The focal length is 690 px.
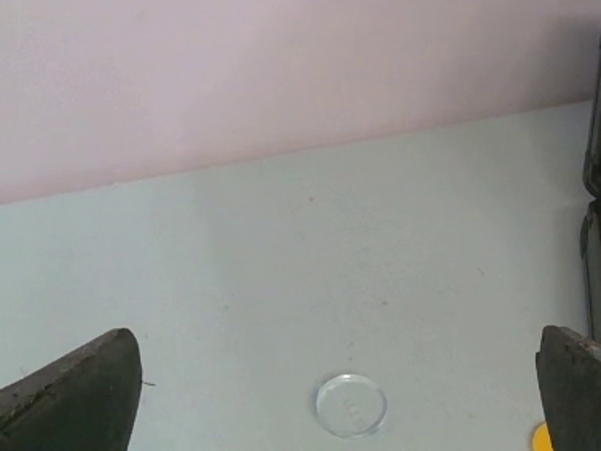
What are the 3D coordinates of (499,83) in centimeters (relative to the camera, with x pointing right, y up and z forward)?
(24.2, 17.1, 82.5)

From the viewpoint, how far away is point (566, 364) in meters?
0.125

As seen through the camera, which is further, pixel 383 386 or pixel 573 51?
pixel 573 51

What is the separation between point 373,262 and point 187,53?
0.908 ft

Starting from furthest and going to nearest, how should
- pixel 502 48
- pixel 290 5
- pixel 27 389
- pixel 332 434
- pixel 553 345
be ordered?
pixel 502 48 → pixel 290 5 → pixel 332 434 → pixel 553 345 → pixel 27 389

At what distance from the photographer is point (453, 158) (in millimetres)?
786

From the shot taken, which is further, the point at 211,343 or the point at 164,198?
the point at 164,198

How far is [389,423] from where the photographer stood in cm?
53.7

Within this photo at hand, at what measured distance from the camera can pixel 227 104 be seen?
745mm

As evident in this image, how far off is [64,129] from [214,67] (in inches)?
6.46

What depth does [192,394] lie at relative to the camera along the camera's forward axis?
56.2 cm

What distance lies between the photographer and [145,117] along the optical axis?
0.730 m

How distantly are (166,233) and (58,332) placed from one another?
14.6 cm

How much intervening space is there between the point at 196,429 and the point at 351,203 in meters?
0.300

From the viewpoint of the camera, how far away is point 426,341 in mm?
595

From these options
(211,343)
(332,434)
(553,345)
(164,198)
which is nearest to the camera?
(553,345)

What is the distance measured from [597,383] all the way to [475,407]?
1.515 ft

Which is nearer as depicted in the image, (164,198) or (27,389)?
(27,389)

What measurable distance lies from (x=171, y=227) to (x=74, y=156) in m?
0.132

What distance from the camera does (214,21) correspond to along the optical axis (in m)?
0.680

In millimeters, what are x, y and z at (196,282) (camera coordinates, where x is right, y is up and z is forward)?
(-96, -55, 650)

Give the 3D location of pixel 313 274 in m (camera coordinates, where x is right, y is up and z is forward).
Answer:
(0.013, -0.048, 0.657)

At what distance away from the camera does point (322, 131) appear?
2.630 ft
